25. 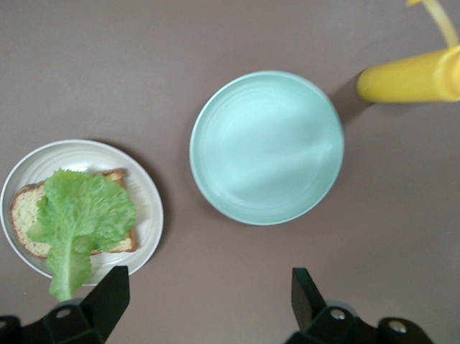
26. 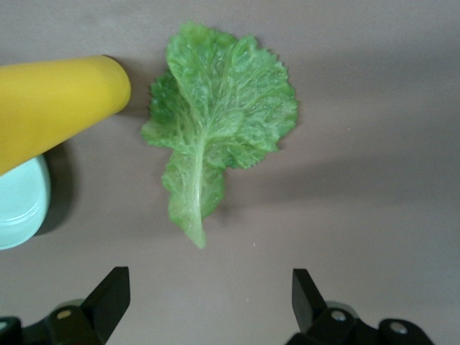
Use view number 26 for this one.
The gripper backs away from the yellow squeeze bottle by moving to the right.
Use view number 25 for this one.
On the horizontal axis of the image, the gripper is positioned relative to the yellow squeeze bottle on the left.
